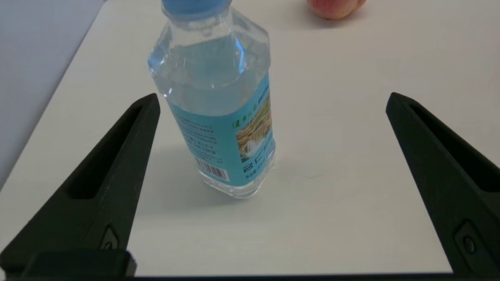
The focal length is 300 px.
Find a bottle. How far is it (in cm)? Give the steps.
Pixel: (209, 60)
Edges: (152, 76), (268, 70)
Apparent span = √((268 − 152)² + (76 − 70)²) = 116 px
Physical span ≈ 6.2 cm
Distance from the camera = focal length × physical span / apparent span = 300 × 6.2 / 116 = 16.0 cm
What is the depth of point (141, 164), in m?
0.101
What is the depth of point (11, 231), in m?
0.241
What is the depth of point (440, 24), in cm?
36.2
